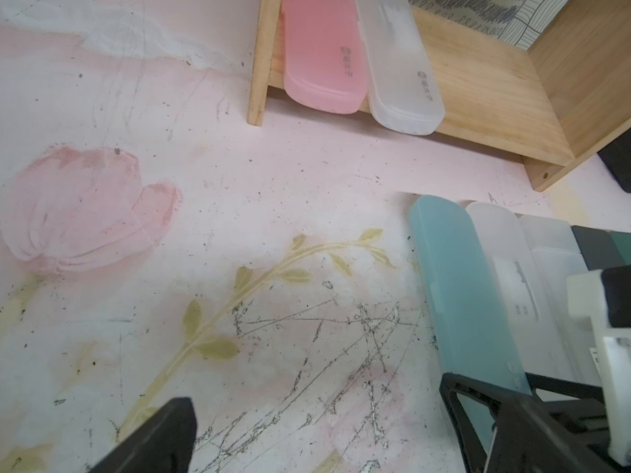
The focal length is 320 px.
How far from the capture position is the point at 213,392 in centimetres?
22.9

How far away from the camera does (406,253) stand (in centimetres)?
32.1

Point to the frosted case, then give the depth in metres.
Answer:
[399,61], 0.317 metres

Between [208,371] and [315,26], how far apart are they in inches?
11.43

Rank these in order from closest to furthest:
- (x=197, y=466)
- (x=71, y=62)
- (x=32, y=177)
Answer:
(x=197, y=466) < (x=32, y=177) < (x=71, y=62)

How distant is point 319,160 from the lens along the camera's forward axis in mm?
345

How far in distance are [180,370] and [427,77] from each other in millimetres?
322

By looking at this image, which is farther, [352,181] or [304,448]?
[352,181]

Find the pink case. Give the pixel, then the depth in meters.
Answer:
[321,45], 0.293 meters

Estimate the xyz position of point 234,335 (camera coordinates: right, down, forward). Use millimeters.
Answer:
(-58, 69, 248)

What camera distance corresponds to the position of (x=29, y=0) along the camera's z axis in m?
0.338

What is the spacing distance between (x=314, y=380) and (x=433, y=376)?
105 millimetres

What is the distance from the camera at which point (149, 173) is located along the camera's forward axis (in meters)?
0.290

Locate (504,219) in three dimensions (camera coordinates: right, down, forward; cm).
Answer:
(22.2, -1.9, 35.8)

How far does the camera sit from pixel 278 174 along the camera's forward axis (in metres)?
0.324

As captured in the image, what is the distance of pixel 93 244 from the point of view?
0.830ft

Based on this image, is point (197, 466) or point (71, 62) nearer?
point (197, 466)

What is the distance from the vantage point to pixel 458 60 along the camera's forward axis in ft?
1.275

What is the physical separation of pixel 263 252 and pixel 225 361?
0.281ft
